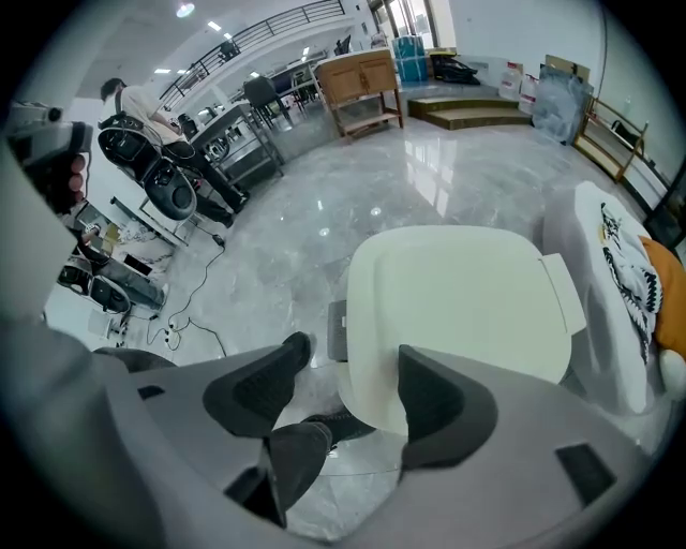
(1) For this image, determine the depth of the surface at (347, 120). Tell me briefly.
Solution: The surface at (347, 120) sits 135.0cm from the camera.
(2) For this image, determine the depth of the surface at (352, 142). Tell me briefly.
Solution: The surface at (352, 142) sits 134.0cm from the camera.
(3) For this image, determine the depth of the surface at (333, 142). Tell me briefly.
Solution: The surface at (333, 142) sits 147.7cm from the camera.
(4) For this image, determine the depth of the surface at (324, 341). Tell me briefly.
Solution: The surface at (324, 341) sits 57.9cm from the camera.
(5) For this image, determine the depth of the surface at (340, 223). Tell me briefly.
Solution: The surface at (340, 223) sits 83.6cm from the camera.
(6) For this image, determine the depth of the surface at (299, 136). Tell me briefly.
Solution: The surface at (299, 136) sits 141.8cm from the camera.
